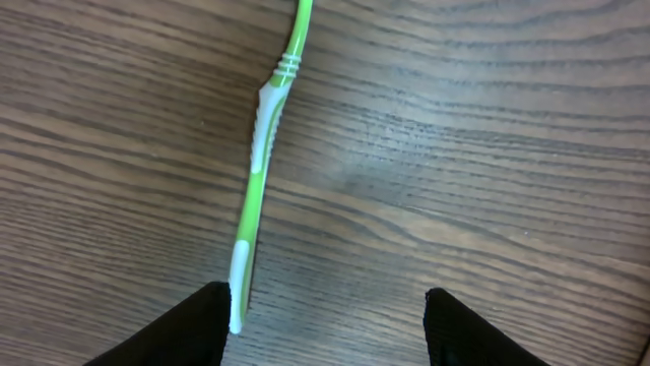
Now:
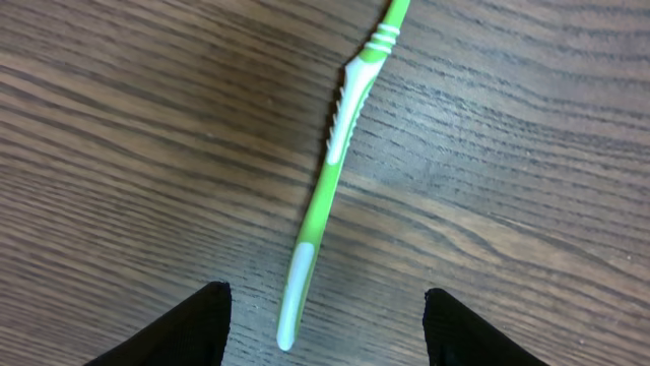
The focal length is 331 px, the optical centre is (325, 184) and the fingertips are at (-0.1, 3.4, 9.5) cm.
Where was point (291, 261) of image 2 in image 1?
[232, 257]
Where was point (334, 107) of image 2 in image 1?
[253, 125]
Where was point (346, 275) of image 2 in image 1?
[284, 265]
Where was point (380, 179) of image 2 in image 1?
[304, 182]
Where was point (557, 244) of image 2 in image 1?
[462, 226]
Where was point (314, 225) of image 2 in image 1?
[247, 224]
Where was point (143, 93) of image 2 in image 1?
[95, 123]
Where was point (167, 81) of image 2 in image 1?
[113, 113]
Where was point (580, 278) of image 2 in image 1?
[487, 253]
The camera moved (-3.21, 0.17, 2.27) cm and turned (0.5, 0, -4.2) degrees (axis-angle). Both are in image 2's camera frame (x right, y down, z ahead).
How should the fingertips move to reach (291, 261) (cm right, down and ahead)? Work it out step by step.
Match in image 1: (232, 257)
Lens distortion: small
Corrected for the turn = (232, 257) rotated by (-0.5, 0, 4.2) degrees = (227, 253)
Parallax in x = 227 - 291 = -64 px
Pixels from centre = 227 - 325 = -98 px
Depth = (focal length * move right - pixels from centre * move ahead) / parallax = (331 * (-3.21) - (-98) * 2.27) / (-64) = (-1062.51 - (-222.46)) / (-64) = -840.05 / (-64) = 13.1 cm
Right of the camera = (x - centre x) * depth / focal length = (291 - 325) * 13.1 / 331 = -1.3 cm
Down from the camera = (y - centre y) * depth / focal length = (261 - 184) * 13.1 / 331 = 3.0 cm
Offset = (right, down, depth) - fingertips = (-1.3, 3.0, 13.1) - (-0.1, 3.4, 9.5) = (-1.2, -0.4, 3.6) cm
Between the fingers? no
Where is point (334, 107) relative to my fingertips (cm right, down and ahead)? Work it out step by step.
Match in image 1: (253, 125)
Lens distortion: small
Corrected for the turn = (253, 125) rotated by (-0.5, 0, 4.2) degrees = (258, 123)
Parallax in x = 258 - 334 = -76 px
Pixels from centre = 258 - 325 = -67 px
Depth = (focal length * move right - pixels from centre * move ahead) / parallax = (331 * (-3.21) - (-67) * 2.27) / (-76) = (-1062.51 - (-152.09)) / (-76) = -910.42 / (-76) = 12.0 cm
Right of the camera = (x - centre x) * depth / focal length = (334 - 325) * 12.0 / 331 = 0.3 cm
Down from the camera = (y - centre y) * depth / focal length = (107 - 184) * 12.0 / 331 = -2.8 cm
Offset = (right, down, depth) - fingertips = (0.3, -2.8, 12.0) - (-0.1, 3.4, 9.5) = (0.4, -6.2, 2.5) cm
Between the fingers? no
